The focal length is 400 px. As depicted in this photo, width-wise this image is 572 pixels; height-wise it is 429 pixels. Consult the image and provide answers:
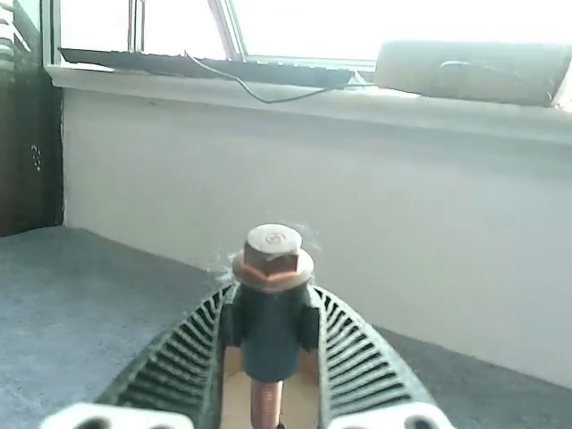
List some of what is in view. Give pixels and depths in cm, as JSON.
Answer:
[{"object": "pale wall", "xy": [402, 206], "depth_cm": 46.3}, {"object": "dark sleeve", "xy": [270, 335], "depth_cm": 11.7}]

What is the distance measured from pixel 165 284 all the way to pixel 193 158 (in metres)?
0.181

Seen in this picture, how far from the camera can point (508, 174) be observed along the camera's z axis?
1.357 feet

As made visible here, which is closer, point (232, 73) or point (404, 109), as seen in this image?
point (404, 109)

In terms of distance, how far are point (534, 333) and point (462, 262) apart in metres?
0.101

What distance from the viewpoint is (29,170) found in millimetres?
670

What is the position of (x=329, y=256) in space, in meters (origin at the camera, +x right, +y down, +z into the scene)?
(0.042, 0.052, 0.512)

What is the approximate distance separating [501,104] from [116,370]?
0.444 m

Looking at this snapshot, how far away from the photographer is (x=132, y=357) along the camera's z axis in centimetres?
38.4

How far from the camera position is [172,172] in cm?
60.2

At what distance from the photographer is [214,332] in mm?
102

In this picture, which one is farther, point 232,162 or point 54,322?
point 232,162

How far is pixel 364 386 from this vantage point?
84mm

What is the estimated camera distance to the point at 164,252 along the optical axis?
2.077ft

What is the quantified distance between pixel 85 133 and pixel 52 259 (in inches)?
8.61

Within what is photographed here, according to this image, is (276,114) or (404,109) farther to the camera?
(276,114)

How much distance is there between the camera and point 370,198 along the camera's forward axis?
47.7 cm

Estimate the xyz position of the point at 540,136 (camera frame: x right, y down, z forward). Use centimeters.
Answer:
(23.8, -7.7, 39.5)
